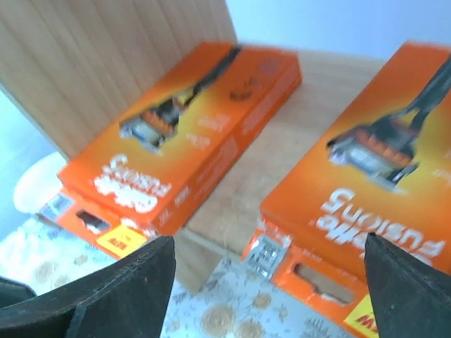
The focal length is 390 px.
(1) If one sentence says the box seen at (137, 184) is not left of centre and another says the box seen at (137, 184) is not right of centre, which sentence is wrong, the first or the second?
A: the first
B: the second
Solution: A
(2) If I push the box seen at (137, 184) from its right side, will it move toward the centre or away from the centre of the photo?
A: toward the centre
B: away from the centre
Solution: B
